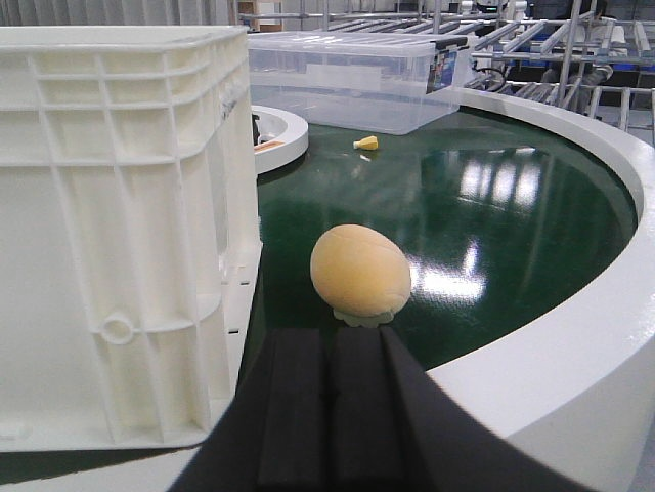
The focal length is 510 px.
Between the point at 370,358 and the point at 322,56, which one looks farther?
the point at 322,56

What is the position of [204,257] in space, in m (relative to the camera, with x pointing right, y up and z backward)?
(-0.069, -0.016, -0.286)

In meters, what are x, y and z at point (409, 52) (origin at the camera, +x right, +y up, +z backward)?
(0.164, 0.347, -1.002)

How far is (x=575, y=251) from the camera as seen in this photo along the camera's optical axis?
0.524m

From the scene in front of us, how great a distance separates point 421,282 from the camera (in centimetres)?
47.2

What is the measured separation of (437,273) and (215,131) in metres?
0.273

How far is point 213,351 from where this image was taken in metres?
0.296

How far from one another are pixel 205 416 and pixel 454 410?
0.241m

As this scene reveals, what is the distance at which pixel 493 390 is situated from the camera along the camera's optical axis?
26.6 centimetres

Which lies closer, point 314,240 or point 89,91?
point 89,91

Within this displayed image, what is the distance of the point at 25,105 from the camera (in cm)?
22.3

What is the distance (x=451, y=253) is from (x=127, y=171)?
1.194 feet

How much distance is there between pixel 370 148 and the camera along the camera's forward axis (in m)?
0.941

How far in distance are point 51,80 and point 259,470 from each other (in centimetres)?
21.3

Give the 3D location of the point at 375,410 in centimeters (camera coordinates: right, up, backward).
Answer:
(0.8, -3.1, -8.7)

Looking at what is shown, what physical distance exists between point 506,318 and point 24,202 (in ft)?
1.138

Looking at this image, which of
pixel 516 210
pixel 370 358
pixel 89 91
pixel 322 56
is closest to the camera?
pixel 370 358

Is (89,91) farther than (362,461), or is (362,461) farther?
(89,91)

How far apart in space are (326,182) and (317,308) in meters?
0.350

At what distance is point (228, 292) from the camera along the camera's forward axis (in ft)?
1.442

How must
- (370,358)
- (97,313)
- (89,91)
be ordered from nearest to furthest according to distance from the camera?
(370,358)
(89,91)
(97,313)

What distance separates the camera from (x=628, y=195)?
2.197 ft

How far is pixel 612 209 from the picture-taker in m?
0.626
